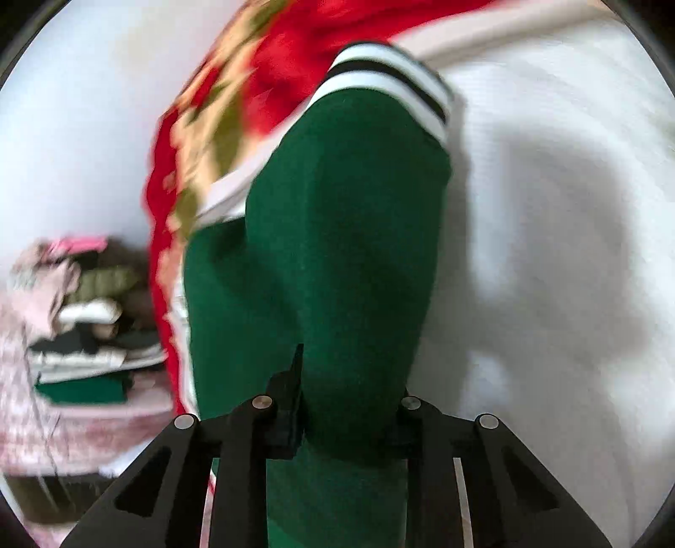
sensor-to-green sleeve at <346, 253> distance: 7.7cm.
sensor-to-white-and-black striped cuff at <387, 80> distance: 9.0cm.
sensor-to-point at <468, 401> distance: 13.7cm.
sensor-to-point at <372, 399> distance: 7.7cm.
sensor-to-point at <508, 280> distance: 11.9cm.
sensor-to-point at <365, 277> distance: 7.7cm.
